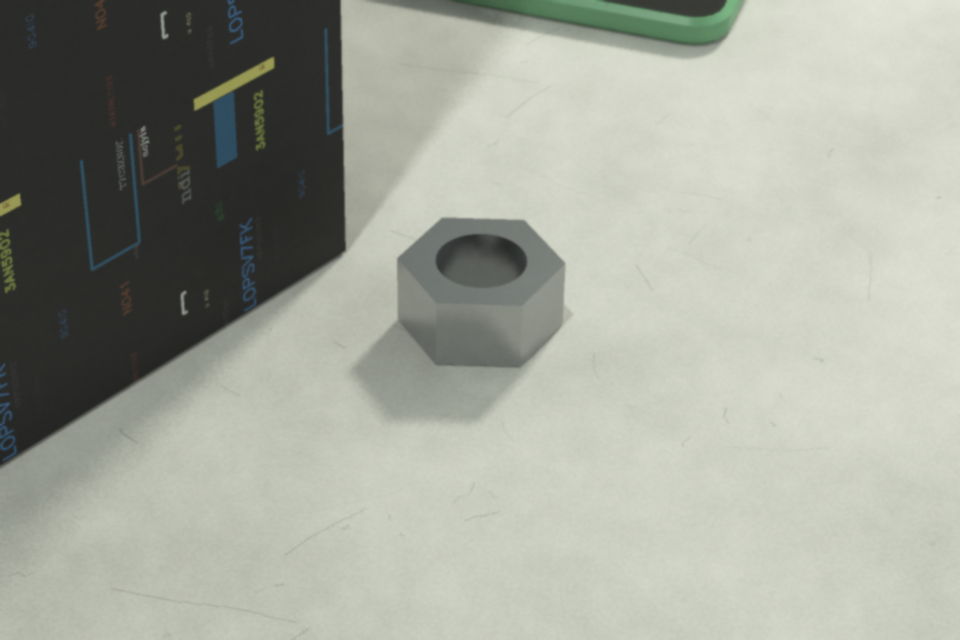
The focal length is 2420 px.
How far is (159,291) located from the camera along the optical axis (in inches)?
20.24

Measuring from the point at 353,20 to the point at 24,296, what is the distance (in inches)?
7.40

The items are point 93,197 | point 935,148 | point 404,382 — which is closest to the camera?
point 93,197

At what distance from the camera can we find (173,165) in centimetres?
50.0

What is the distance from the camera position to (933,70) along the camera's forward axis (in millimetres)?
630

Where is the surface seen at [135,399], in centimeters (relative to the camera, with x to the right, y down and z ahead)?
(-7.4, 1.7, 51.7)

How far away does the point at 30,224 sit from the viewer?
0.475 meters

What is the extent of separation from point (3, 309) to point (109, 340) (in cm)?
3.4

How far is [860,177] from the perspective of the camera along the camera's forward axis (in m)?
0.590

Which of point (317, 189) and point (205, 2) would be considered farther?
point (317, 189)

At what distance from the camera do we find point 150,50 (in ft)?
1.575

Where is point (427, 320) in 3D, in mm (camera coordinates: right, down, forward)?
(-11, 0, 525)

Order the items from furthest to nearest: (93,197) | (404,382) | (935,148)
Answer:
1. (935,148)
2. (404,382)
3. (93,197)

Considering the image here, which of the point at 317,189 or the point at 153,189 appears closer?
the point at 153,189

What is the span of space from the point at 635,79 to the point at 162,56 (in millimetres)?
174

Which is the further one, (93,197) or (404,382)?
(404,382)

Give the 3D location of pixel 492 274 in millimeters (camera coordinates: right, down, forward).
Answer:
(3, -10, 545)

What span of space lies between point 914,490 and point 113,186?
6.90 inches

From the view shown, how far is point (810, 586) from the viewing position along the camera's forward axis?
0.475 meters

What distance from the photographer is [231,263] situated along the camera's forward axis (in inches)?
20.83

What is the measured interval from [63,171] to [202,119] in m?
0.037

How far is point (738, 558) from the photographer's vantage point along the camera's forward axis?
48.1cm

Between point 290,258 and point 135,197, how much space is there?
0.058 metres
